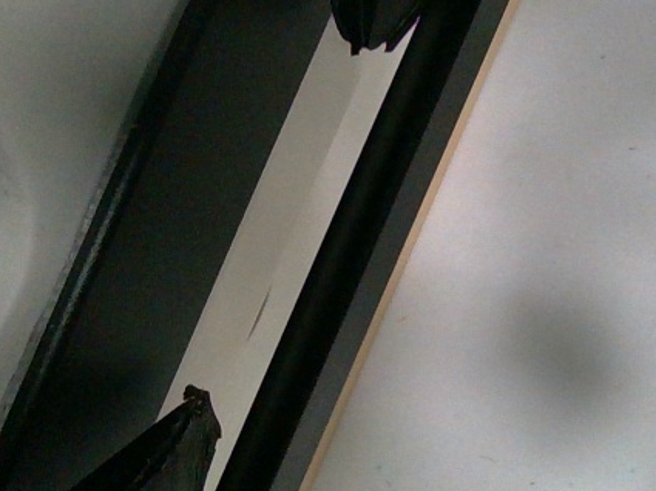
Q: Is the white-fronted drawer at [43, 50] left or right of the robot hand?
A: left
